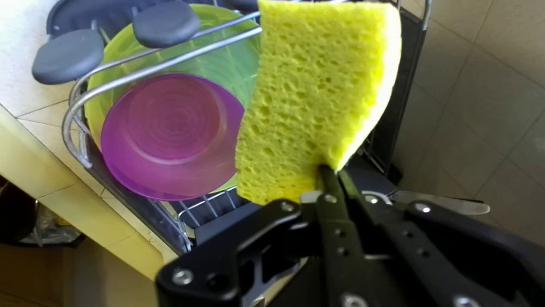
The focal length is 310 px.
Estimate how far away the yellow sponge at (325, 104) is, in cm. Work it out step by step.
Physical span: about 6.4 cm
Opposite edges: (253, 93), (382, 113)
Span in pixels = sqrt((382 - 253)^2 + (113 - 93)^2) = 131 px
Distance from the camera = focal length * physical span / span in pixels = 310 * 6.4 / 131 = 15.1 cm
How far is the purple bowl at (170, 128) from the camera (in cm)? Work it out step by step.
Physical span: about 11.4 cm
Opposite edges: (162, 200), (178, 73)
Span in pixels = sqrt((178 - 162)^2 + (200 - 73)^2) = 128 px
Distance from the camera = focal length * physical span / span in pixels = 310 * 11.4 / 128 = 27.6 cm
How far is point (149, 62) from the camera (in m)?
0.233
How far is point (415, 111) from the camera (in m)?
0.532
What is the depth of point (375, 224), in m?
0.107
